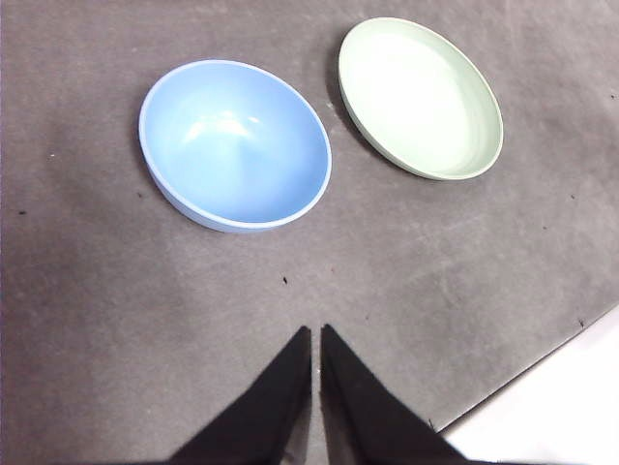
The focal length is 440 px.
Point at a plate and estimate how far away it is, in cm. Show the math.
Position in the image: (421, 97)
Edge pixels: (349, 31), (487, 169)
Span in pixels = sqrt((487 - 349)^2 + (169 - 31)^2) = 195 px
True span ≈ 20.0 cm
Distance from the camera = focal length * true span / span in pixels = 440 * 20.0 / 195 = 45.1 cm
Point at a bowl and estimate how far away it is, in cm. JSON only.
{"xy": [234, 144], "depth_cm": 35.8}
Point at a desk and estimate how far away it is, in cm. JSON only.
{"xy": [117, 321], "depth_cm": 28.4}
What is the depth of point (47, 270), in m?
0.279
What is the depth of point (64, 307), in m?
0.275
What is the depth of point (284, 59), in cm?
43.3
